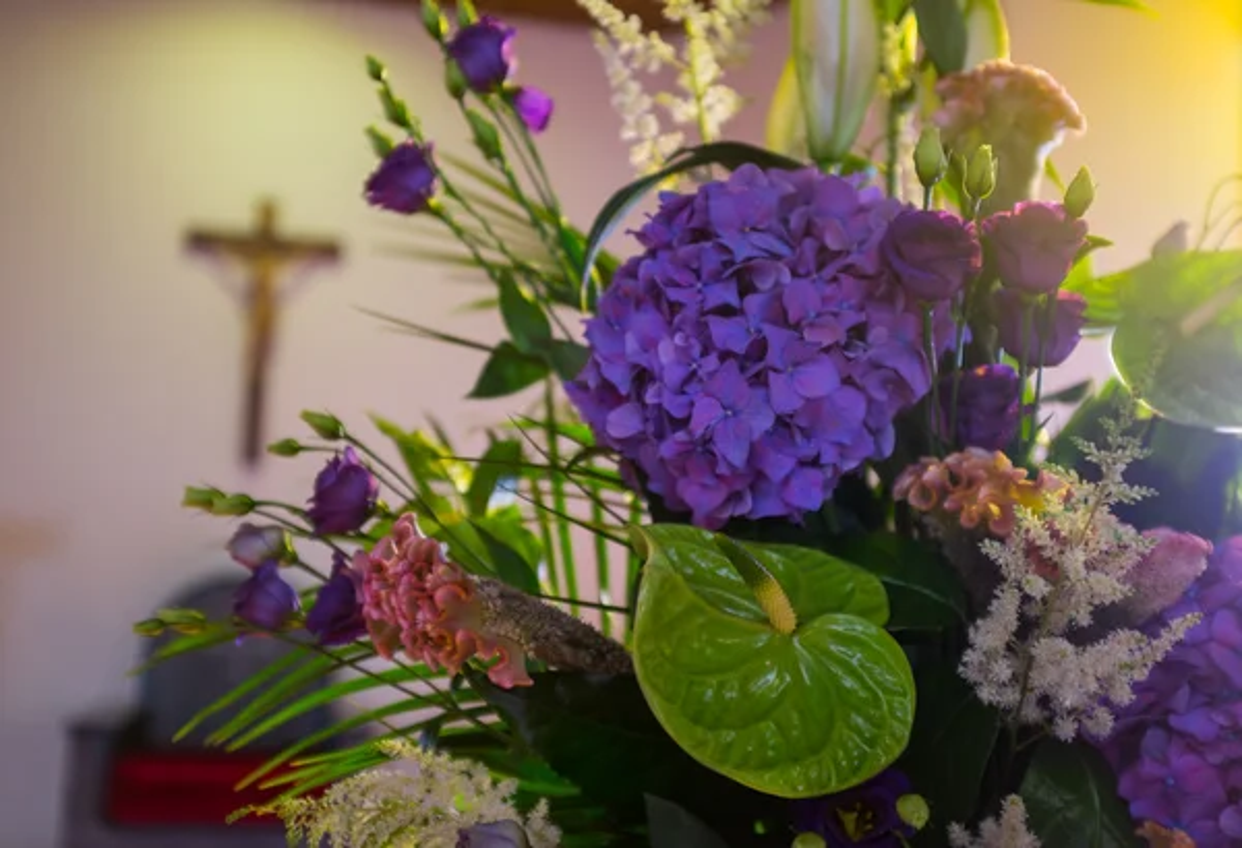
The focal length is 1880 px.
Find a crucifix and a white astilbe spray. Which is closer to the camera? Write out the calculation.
Crucifix: at (261, 298), depth ≈ 415.7 cm
White astilbe spray: at (1065, 604), depth ≈ 77.2 cm
Depths: 77.2 < 415.7
Answer: white astilbe spray
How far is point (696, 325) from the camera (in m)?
0.86
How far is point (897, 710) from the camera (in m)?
0.74
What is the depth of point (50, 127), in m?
4.07
